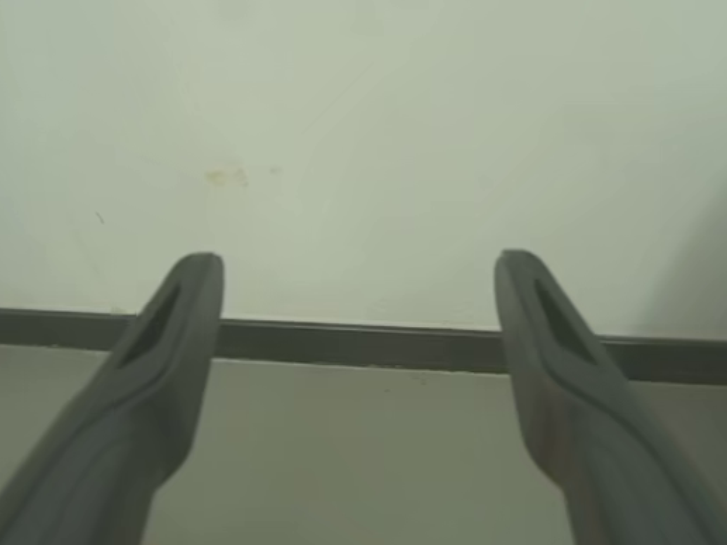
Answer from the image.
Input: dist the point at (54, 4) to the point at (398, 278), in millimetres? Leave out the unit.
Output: 309
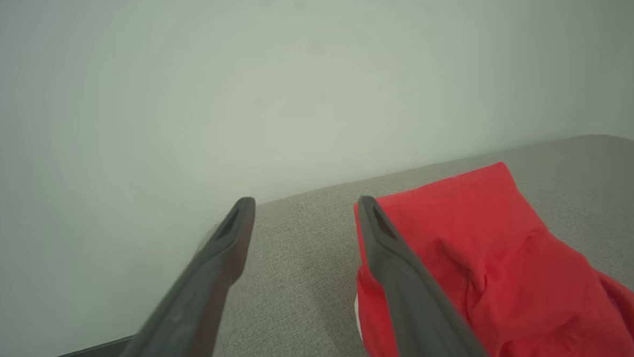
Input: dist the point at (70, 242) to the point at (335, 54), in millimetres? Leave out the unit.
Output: 460
